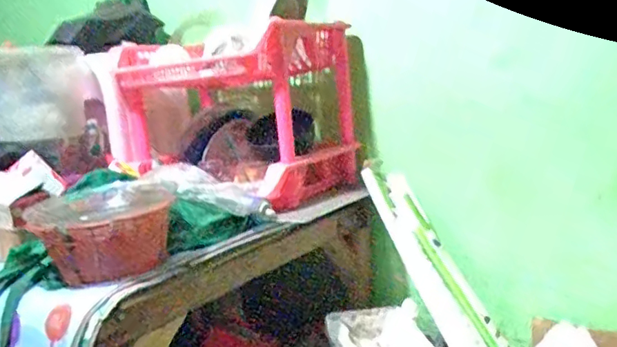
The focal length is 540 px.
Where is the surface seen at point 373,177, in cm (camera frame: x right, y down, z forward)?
(13.3, 0.9, 112.2)

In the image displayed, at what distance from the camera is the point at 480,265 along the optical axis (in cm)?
110.2

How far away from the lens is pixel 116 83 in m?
1.153

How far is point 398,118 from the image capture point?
1.162 meters

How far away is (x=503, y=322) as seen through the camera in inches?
43.84

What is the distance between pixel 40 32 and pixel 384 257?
93.5 centimetres

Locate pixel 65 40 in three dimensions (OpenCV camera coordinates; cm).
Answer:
(-54.0, -29.6, 120.8)

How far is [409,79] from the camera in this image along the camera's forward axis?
1.129 metres

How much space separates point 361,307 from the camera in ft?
3.856

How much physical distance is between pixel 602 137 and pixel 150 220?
777mm

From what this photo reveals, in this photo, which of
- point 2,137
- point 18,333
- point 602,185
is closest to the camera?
point 18,333

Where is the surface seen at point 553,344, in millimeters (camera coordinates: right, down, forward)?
(451, 315, 1000)

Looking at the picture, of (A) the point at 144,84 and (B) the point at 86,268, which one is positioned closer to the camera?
(B) the point at 86,268

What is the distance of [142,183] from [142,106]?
403 millimetres

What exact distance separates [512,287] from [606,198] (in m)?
0.249

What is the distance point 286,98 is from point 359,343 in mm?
509

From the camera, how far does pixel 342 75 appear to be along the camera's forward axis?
1173 millimetres

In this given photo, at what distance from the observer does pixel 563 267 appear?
40.65 inches

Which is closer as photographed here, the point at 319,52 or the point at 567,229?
the point at 567,229

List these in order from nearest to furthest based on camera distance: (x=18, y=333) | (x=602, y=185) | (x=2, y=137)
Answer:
(x=18, y=333) < (x=602, y=185) < (x=2, y=137)

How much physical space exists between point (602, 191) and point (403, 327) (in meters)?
0.471

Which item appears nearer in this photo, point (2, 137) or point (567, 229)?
point (567, 229)

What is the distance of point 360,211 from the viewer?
1131 millimetres
